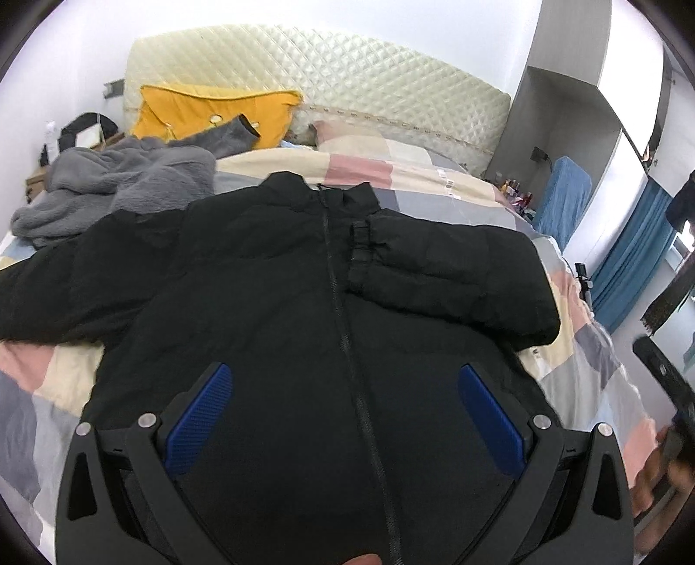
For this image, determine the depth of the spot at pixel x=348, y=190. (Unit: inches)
19.0in
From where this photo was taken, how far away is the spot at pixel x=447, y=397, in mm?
228mm
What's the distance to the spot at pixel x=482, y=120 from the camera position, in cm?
96.5cm
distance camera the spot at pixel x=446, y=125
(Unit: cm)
97.7cm
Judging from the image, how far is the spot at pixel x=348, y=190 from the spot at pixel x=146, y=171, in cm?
39.8cm
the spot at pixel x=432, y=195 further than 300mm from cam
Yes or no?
yes
